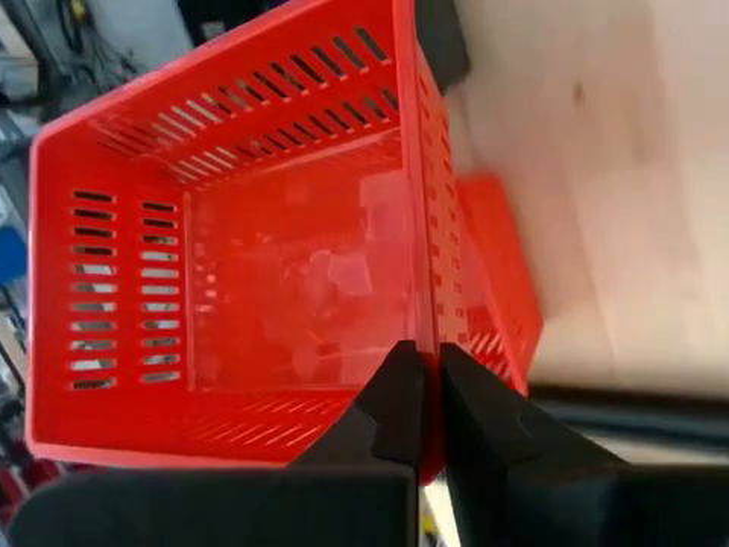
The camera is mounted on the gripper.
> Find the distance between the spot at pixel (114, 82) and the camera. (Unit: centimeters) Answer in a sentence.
The camera is separated from the spot at pixel (114, 82) by 216.2 centimeters.
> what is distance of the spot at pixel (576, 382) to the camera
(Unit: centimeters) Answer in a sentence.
From the lens, the spot at pixel (576, 382) is about 25.6 centimeters away.
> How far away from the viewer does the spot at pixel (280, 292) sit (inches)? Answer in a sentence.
In this image, the depth of the spot at pixel (280, 292) is roughly 7.7 inches.
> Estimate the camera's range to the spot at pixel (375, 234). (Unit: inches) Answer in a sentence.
The spot at pixel (375, 234) has a depth from the camera of 7.0 inches.
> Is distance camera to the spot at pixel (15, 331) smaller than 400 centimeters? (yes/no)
yes
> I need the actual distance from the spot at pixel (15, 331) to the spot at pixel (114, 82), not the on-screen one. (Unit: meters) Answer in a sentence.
Taking depth into account, the spot at pixel (15, 331) and the spot at pixel (114, 82) are 1.111 meters apart.
